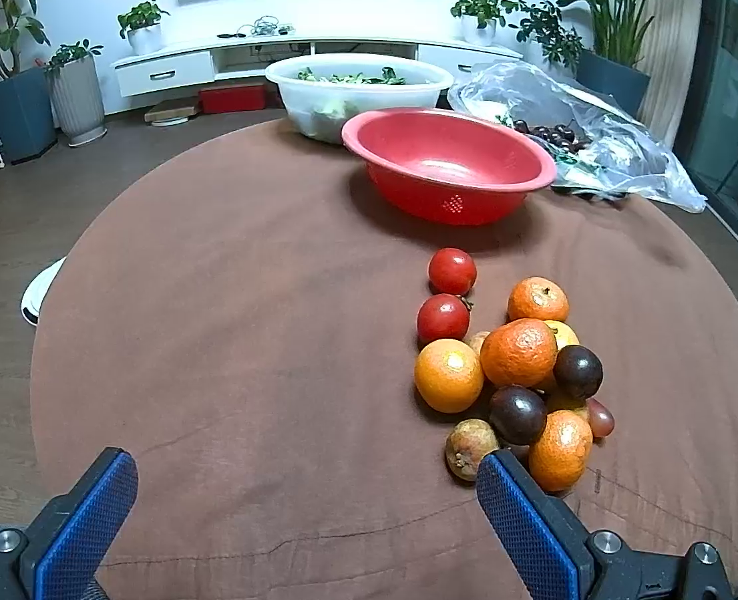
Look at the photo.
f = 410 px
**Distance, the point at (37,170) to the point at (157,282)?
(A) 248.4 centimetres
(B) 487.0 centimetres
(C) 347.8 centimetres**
A

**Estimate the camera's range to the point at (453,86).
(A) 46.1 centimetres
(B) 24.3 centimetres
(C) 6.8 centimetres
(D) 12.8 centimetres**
A

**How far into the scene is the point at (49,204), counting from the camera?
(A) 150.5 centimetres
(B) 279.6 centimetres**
A

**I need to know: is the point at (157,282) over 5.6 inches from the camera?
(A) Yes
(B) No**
A

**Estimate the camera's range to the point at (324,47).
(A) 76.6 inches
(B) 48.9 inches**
A

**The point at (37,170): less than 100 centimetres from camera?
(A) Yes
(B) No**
B

